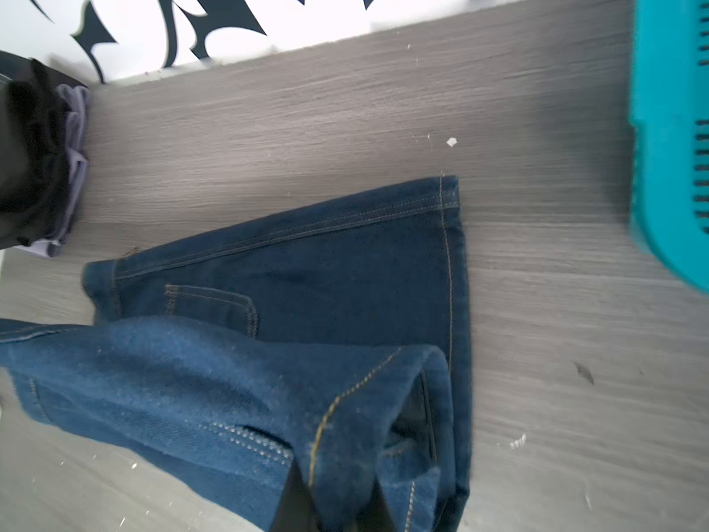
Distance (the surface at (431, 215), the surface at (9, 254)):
0.730 m.
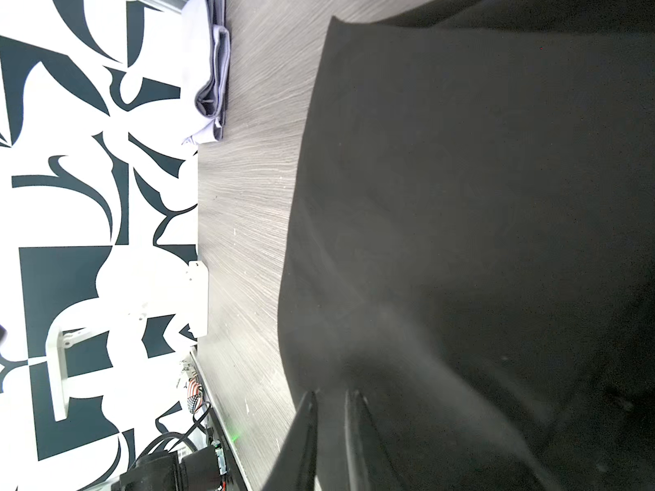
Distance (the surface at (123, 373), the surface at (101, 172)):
0.436 m.
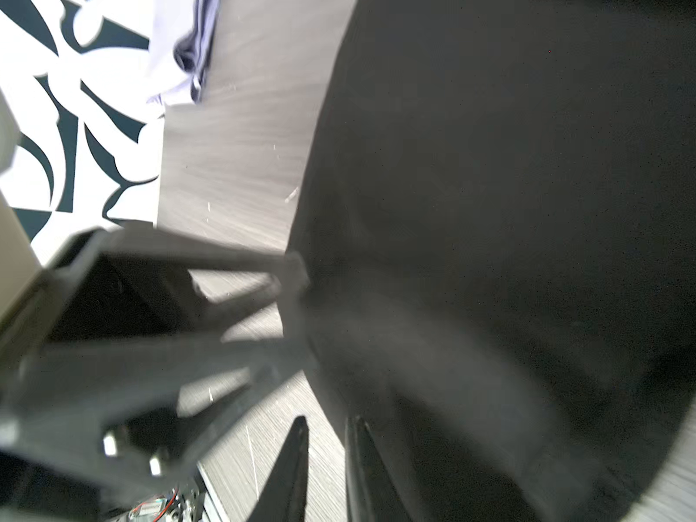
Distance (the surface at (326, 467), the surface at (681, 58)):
0.292 m.
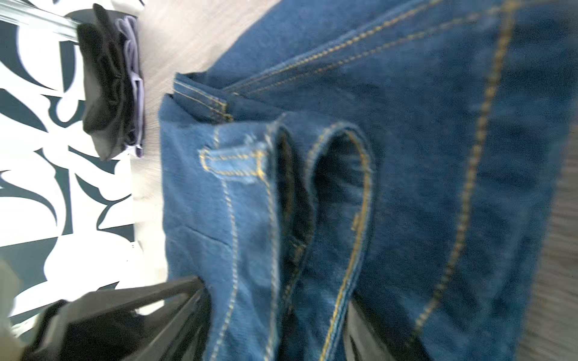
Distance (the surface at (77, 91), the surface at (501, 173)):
0.780 m.
